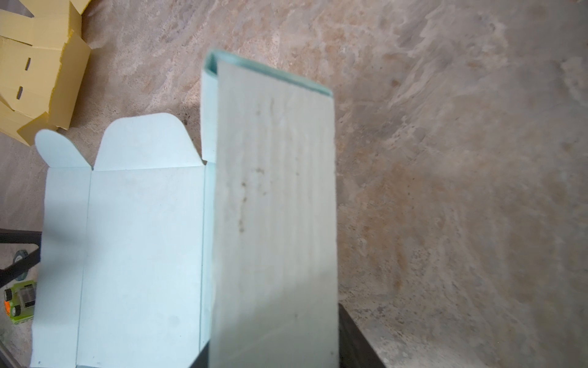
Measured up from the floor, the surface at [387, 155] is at 0.0 cm.
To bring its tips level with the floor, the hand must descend 5.3 cm.
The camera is 14.5 cm above the floor.
